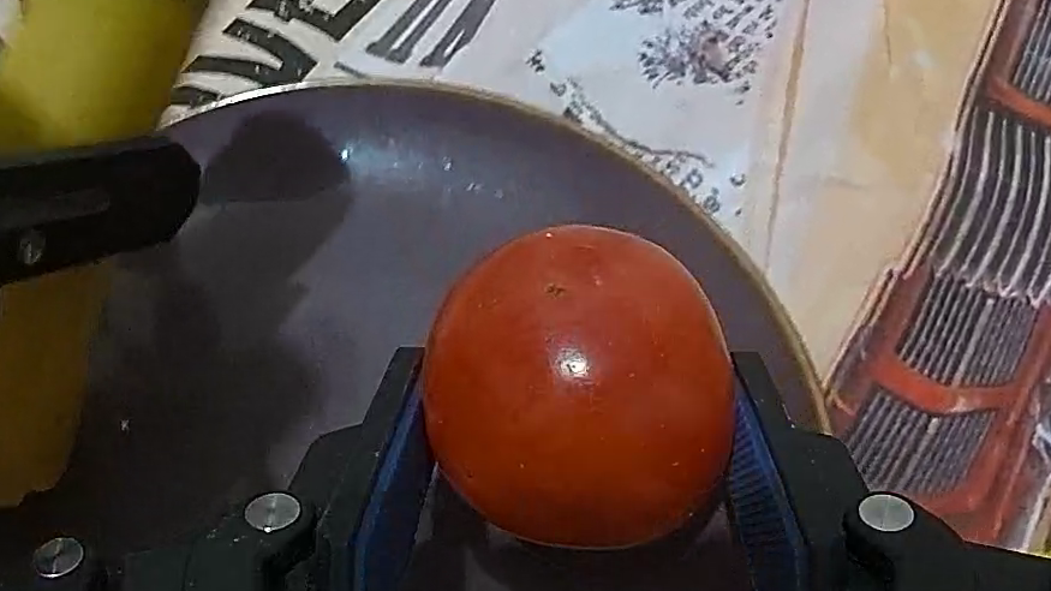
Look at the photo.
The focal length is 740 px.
Q1. Find a tomato. Give the pixel, then the depth in cm.
A1. x=579, y=384, 9.2 centimetres

Q2. Give the pixel coordinates of a dark plate.
A2. x=475, y=166

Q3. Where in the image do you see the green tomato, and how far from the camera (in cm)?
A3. not found

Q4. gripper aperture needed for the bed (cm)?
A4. bed not visible

